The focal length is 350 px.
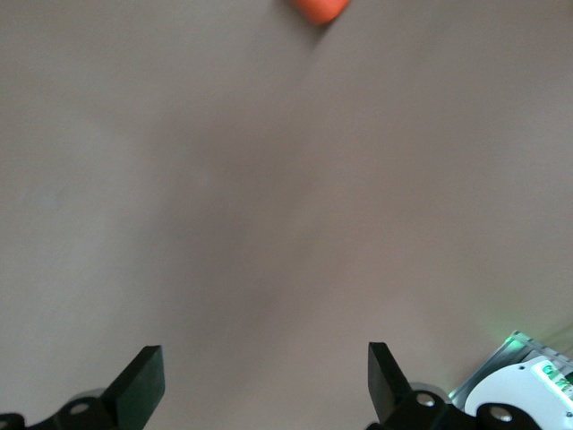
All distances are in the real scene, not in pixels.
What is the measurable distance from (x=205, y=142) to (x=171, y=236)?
10.5 cm

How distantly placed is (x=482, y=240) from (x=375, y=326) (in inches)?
6.91

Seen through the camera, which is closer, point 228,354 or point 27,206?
point 27,206

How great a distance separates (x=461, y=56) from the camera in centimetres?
33.4

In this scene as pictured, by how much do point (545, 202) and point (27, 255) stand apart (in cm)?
58.8

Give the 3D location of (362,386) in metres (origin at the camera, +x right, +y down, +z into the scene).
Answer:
(0.108, 0.248, 0.512)

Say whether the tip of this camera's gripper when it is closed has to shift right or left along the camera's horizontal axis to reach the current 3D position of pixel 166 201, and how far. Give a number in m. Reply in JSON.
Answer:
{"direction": "left", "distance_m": 0.112}

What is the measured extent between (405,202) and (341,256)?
0.10 metres

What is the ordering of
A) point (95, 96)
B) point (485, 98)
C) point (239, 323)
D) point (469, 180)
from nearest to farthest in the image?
1. point (95, 96)
2. point (485, 98)
3. point (469, 180)
4. point (239, 323)

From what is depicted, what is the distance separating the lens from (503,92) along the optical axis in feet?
1.17

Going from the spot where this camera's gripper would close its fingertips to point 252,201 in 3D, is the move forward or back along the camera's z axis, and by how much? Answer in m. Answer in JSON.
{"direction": "forward", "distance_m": 0.195}

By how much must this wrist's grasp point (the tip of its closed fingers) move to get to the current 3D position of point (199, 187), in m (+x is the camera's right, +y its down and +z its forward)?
(-0.079, -0.093, 0.179)

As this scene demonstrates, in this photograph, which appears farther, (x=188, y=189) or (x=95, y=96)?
(x=188, y=189)

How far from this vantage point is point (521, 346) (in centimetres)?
52.6

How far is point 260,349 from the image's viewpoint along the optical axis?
1.467ft

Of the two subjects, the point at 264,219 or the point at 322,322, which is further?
the point at 322,322

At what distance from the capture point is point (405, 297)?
0.45 meters

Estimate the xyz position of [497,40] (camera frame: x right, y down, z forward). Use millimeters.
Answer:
(201, -173, 333)

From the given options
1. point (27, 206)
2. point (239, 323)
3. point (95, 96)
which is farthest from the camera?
point (239, 323)

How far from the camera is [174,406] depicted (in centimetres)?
46.4

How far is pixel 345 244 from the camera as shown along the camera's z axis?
0.40m

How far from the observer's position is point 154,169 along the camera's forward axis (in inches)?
12.94

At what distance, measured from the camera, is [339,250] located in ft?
1.32

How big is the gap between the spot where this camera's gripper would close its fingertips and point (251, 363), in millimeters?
319

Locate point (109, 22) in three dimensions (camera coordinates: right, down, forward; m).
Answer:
(-0.144, -0.157, 0.274)

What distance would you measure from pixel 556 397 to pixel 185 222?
594 mm

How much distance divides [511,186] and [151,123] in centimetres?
40.2
